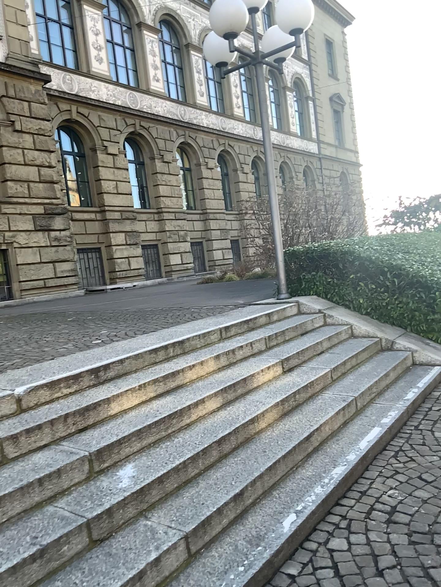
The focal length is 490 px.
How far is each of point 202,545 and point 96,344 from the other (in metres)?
2.60

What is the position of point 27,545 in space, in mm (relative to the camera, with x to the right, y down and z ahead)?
(-827, 1117, 2105)

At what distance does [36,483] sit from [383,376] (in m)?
3.39

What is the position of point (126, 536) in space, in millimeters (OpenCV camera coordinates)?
(-449, 1204, 2352)

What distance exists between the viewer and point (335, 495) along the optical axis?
295 cm

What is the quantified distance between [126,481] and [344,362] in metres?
2.87

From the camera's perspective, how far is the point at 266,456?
10.3 ft

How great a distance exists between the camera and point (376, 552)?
2430 millimetres

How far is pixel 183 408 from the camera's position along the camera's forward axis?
352cm

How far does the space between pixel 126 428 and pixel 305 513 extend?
3.87 ft

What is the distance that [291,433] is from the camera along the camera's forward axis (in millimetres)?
3480

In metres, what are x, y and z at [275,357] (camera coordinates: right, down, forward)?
(0.54, 0.68, 4.68)

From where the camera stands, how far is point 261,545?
2414 mm

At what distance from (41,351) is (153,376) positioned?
1438 mm

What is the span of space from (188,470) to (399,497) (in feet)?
4.19

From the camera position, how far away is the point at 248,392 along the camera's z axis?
400 centimetres

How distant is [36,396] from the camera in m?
3.24

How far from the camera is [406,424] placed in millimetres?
3963
